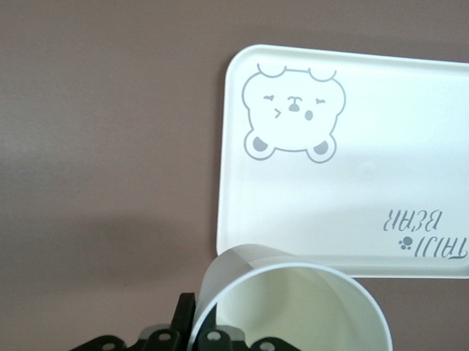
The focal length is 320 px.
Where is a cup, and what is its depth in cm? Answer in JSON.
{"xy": [267, 293], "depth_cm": 20.3}
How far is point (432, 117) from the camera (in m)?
0.33
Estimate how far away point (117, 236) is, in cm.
31.6
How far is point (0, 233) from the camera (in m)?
0.30
